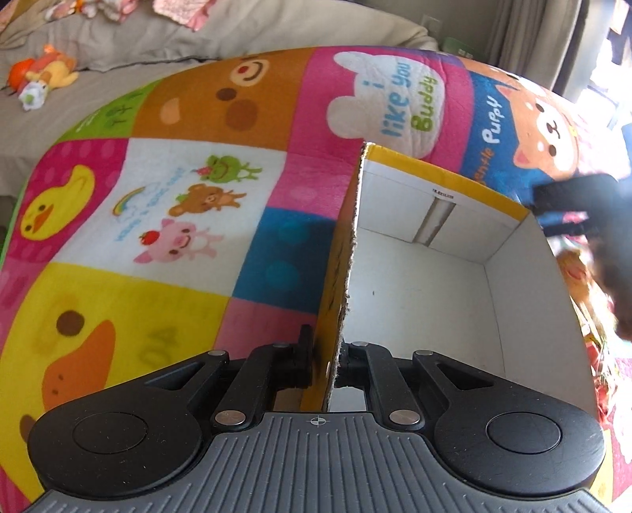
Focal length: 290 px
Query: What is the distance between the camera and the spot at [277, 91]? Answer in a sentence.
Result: The camera is separated from the spot at [277, 91] by 281 millimetres.
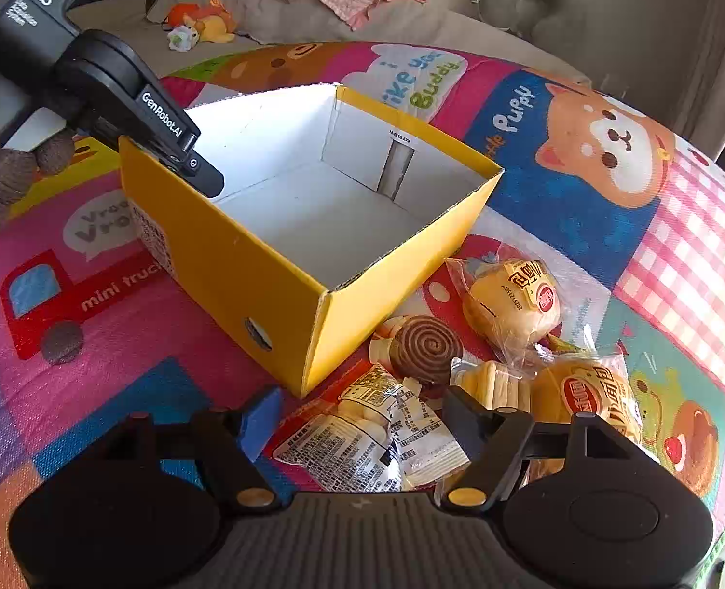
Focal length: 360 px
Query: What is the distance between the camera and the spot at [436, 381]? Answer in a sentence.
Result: The camera is separated from the spot at [436, 381] by 175 millimetres.
